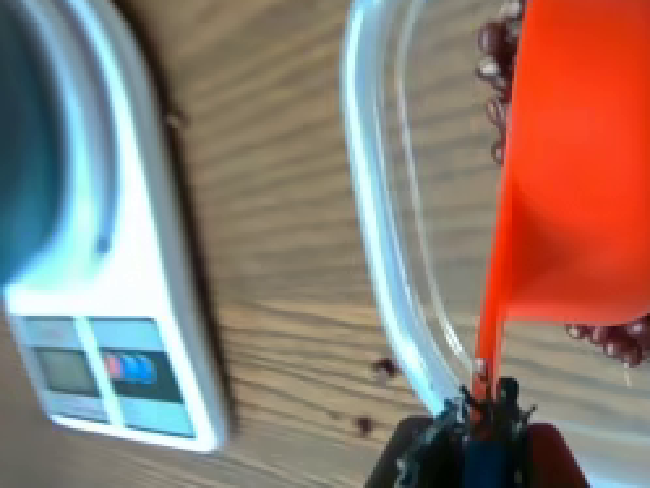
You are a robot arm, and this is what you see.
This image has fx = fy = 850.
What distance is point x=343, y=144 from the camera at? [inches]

Around 12 in.

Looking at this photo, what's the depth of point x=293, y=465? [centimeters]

36 cm or so.

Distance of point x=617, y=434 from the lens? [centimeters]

That's 23 cm.

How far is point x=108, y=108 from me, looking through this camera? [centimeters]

I'd estimate 35 cm.

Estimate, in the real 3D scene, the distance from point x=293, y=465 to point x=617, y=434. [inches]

It's about 6 in.

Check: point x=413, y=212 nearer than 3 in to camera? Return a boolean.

False

